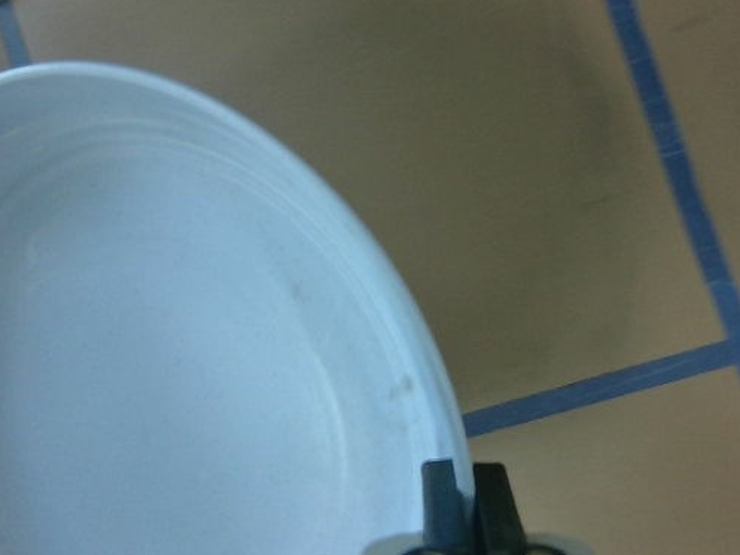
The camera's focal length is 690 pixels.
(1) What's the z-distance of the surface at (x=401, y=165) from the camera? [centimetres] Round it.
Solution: 27
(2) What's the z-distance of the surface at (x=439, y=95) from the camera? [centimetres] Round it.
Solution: 27
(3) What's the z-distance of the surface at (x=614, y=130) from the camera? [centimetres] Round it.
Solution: 25
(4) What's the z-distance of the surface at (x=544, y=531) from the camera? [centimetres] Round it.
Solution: 27
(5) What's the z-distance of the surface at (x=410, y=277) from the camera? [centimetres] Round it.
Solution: 27
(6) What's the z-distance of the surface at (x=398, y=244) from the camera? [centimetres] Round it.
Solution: 27
